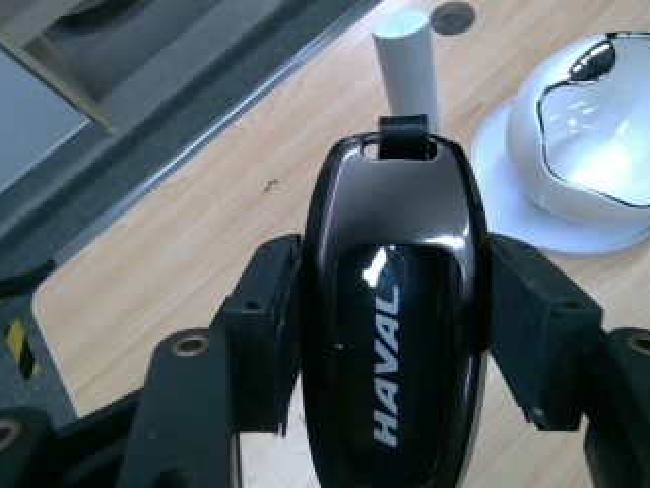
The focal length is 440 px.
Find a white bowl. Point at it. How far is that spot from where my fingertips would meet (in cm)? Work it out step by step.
Where the fingertips would meet: pixel (387, 269), depth ≈ 11.2 cm
White bowl: pixel (614, 112), depth ≈ 35.4 cm
Forward = object depth - fingertip depth = 35.4 - 11.2 = 24.2 cm
Right of the fingertips ≈ 20.7 cm
Down from the fingertips ≈ -11.2 cm
Distance = √(forward² + right² + down²) = √(24.2² + 20.7² + (-11.2)²) = 33.8 cm
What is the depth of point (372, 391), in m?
0.093
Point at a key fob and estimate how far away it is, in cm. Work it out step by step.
Position in the image: (397, 267)
Opposite edges: (301, 305), (488, 305)
Apparent size = 488 - 301 = 187 px
Physical size ≈ 4.0 cm
Depth = focal length × physical size / apparent size = 440 × 4.0 / 187 = 9.4 cm
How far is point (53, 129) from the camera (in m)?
1.253
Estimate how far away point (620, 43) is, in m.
0.303
